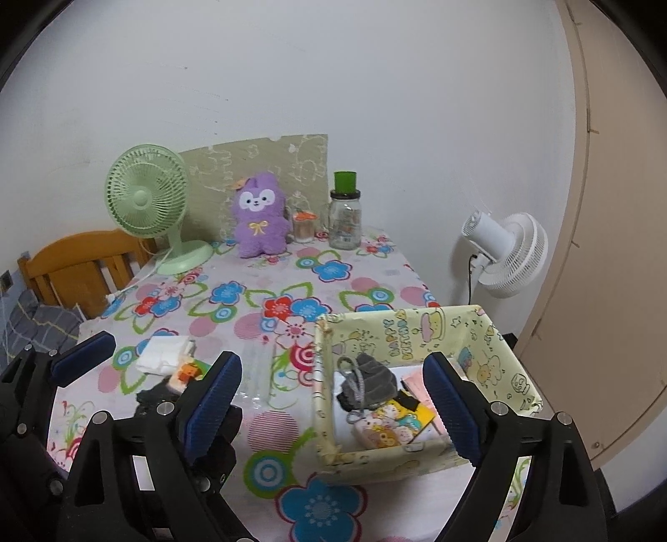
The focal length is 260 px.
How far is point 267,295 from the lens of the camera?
0.471m

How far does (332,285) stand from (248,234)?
25.0 centimetres

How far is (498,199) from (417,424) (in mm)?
863

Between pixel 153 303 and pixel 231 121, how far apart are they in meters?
0.496

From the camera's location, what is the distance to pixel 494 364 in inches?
8.84

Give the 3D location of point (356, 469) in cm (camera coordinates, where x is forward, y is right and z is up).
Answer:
(13.5, 1.6, -11.8)

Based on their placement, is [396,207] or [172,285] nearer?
[172,285]

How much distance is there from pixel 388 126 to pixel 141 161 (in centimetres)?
62.3

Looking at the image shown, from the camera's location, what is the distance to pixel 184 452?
0.180 feet

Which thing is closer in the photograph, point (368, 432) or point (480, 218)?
point (368, 432)

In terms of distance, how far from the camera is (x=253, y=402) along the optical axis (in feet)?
0.921

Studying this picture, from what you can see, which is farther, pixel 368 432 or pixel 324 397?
pixel 368 432

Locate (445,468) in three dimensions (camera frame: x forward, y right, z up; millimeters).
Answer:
(187, 111, -180)

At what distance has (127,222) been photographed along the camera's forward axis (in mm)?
425

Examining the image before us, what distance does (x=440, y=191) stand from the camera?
28.36 inches

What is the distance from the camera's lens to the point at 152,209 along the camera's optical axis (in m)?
0.430

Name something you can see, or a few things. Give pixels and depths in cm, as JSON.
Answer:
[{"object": "white folded cloth", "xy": [161, 355], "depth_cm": 30.1}, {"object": "yellow cartoon-print box", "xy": [400, 329], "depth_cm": 27.6}, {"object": "cartoon packet", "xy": [392, 425], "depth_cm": 21.9}, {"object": "grey drawstring pouch", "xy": [371, 380], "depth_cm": 24.9}]

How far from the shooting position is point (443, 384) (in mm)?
88
